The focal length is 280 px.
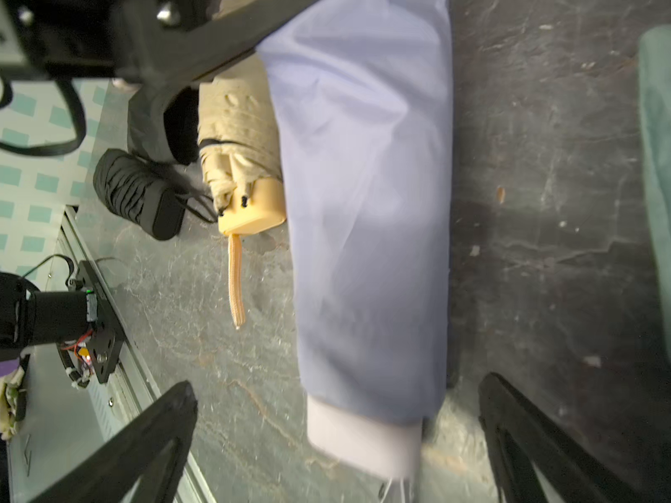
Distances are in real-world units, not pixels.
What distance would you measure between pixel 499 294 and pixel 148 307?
34.0 centimetres

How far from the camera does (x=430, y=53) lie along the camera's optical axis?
4.31 inches

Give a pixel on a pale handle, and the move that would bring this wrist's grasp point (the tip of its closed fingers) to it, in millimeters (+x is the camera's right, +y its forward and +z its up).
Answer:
(364, 439), offset (13, 24, -26)

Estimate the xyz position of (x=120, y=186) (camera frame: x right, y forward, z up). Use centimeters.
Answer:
(-22.9, 29.5, 6.5)

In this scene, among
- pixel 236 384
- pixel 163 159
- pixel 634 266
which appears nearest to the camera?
pixel 634 266

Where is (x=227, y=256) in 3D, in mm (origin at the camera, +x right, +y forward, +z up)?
(-91, 236, -3)

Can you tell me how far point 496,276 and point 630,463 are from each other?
2.69 inches

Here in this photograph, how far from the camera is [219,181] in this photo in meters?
0.18

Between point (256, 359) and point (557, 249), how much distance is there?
18.7 centimetres

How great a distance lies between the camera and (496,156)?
12.6 centimetres

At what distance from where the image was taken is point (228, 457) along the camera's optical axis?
213 millimetres

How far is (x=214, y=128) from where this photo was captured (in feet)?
0.57

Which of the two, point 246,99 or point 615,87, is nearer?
point 615,87

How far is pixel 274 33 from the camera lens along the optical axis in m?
0.11

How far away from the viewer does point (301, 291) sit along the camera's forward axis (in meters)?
0.13

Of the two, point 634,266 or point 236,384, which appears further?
point 236,384

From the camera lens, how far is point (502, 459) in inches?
3.33

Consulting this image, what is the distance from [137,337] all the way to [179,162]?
193 millimetres
